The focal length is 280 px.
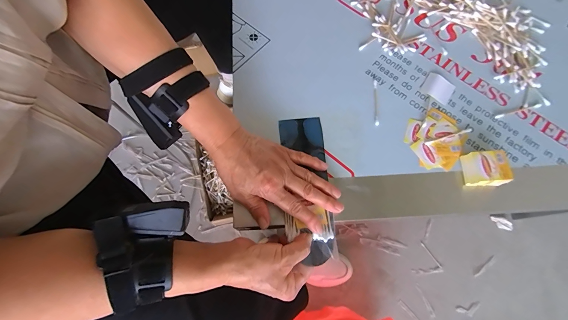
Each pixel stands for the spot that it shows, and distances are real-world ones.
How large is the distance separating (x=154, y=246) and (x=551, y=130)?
0.532 metres

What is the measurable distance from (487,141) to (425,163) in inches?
3.90

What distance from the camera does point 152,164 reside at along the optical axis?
834mm

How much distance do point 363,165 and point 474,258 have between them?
63.6cm

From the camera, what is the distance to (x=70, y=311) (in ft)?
0.760

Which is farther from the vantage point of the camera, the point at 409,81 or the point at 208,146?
the point at 409,81

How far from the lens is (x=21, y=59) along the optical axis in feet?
0.627

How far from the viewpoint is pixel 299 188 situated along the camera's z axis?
1.116 ft

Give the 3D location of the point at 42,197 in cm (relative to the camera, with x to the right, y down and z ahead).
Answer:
(-25.0, 3.8, 28.8)

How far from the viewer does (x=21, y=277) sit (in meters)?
0.220

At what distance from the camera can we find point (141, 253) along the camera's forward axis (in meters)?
0.258

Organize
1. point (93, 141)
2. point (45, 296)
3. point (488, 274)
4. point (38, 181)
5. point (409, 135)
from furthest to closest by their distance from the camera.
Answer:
point (488, 274) > point (409, 135) > point (93, 141) > point (38, 181) > point (45, 296)

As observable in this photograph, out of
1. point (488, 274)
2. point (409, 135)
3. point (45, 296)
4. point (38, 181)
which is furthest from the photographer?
point (488, 274)

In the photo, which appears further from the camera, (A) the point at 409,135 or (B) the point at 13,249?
(A) the point at 409,135

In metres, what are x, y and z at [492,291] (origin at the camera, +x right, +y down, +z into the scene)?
(0.559, 0.352, 0.745)

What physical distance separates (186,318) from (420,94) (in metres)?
0.418

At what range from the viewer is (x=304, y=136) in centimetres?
38.9

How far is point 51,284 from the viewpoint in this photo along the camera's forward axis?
0.742 feet

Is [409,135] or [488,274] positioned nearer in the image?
[409,135]

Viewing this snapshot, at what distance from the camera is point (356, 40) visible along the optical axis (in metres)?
0.450

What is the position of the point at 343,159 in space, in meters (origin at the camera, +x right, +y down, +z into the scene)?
(0.081, -0.001, 0.378)

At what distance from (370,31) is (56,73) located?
0.421 m

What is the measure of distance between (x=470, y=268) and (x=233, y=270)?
76.9 cm
